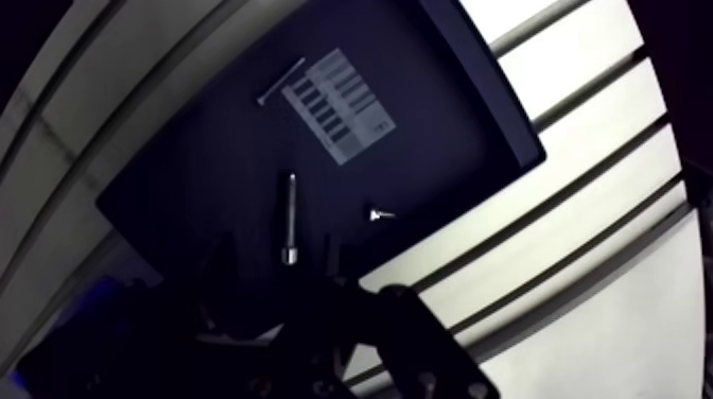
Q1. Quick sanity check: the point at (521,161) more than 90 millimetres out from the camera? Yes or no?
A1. Yes.

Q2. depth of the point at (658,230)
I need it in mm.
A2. Around 237 millimetres.

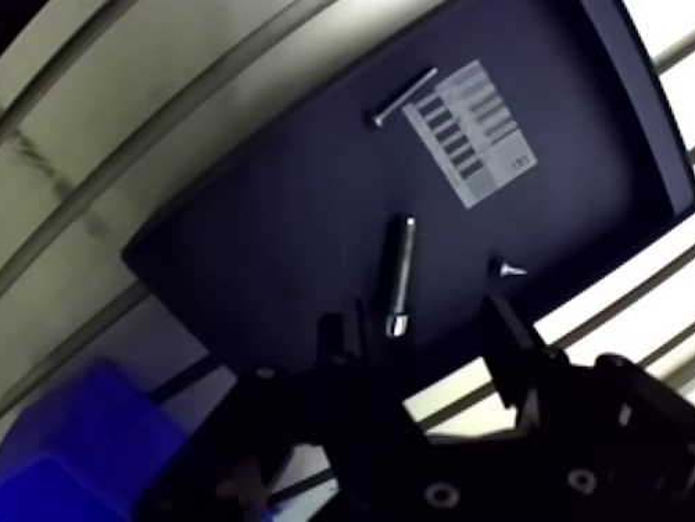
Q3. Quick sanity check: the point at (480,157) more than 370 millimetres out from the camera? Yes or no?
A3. No.

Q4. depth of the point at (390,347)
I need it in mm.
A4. Around 237 millimetres.

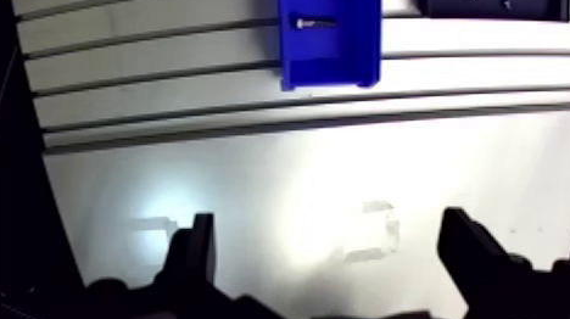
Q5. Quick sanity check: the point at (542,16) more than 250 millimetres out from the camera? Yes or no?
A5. Yes.

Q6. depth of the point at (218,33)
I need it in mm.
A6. Around 516 millimetres.

